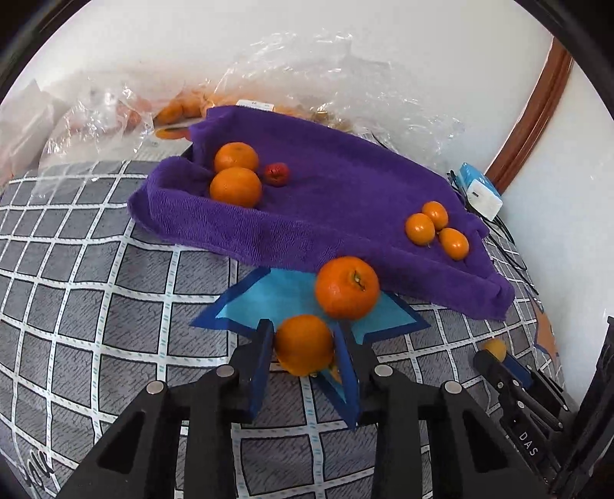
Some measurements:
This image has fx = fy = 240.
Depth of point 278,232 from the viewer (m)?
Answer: 0.141 m.
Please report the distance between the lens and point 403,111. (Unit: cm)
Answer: 31.0 cm.
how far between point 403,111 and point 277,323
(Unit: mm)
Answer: 388 mm.
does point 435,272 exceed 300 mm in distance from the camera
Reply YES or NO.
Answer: NO.
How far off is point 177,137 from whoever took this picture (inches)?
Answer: 9.2 in.
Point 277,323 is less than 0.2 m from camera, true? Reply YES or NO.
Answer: YES.
